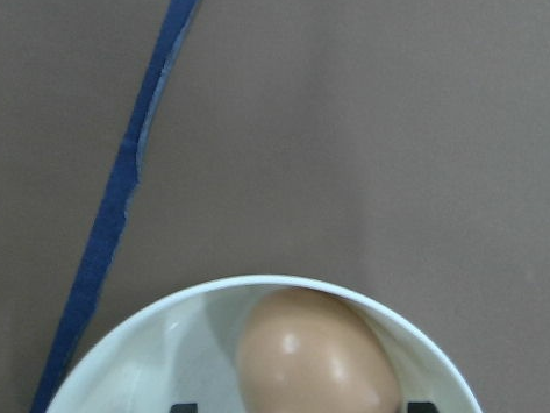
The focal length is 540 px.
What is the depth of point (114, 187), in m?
0.182
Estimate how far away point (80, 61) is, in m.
0.181
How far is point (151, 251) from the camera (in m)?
0.182
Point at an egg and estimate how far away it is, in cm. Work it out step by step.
Pixel: (308, 355)
Opposite edges: (237, 350), (384, 350)
Size in pixels = 384 - 237 = 147 px
True size ~ 4.2 cm
Distance = focal length * true size / size in pixels = 540 * 4.2 / 147 = 15.4 cm
